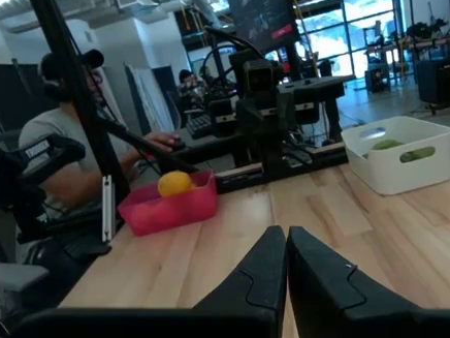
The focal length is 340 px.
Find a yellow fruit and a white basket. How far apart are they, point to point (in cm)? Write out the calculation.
Yellow fruit: pixel (175, 184), depth ≈ 63.5 cm
White basket: pixel (391, 176), depth ≈ 53.4 cm
Difference in the image plane ≈ 36.8 cm
Depth difference = 63.5 - 53.4 = 10.1 cm
Total distance = √(difference in the image plane² + depth difference²) = √(36.8² + 10.1²) = 38.2 cm
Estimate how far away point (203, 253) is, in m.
0.527
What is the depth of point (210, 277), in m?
0.458
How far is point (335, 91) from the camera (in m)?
1.149
